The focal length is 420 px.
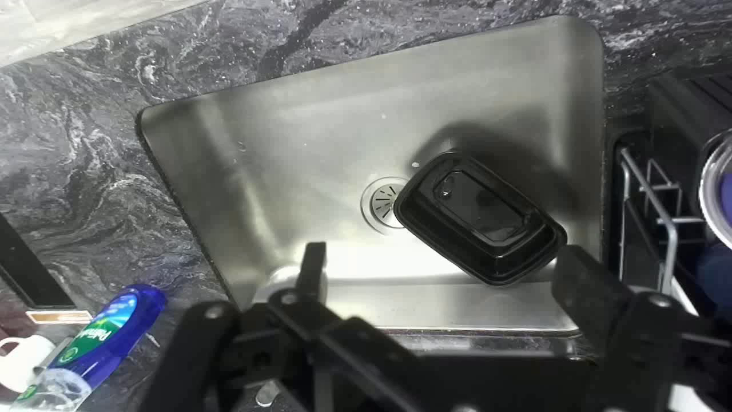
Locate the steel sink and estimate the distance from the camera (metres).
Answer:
[297, 142], 0.651 metres

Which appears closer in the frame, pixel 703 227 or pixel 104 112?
pixel 703 227

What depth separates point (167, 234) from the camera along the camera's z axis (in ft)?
2.05

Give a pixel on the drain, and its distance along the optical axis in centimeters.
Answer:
(383, 199), 68.0 centimeters

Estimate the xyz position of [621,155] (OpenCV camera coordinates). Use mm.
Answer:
(213, -44, 349)

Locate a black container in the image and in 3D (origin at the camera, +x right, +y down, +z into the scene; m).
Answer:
(480, 208), at (0.171, 0.000, 0.628)

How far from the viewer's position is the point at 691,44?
33.7 centimetres

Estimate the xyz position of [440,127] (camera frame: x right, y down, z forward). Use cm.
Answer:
(10.4, -11.3, 58.7)

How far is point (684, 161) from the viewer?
0.856 feet

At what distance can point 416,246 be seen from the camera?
0.70m

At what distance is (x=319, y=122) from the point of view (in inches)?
24.55

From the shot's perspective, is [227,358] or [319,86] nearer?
[227,358]

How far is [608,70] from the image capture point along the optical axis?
362mm

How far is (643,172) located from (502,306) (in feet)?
1.09

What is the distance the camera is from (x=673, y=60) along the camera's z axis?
0.35 metres

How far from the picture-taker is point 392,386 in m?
0.08

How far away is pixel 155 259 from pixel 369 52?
0.48 metres

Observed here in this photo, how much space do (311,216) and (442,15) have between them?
43.0 centimetres

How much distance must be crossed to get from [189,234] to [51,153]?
8.48 inches

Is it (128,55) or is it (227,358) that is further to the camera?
(128,55)
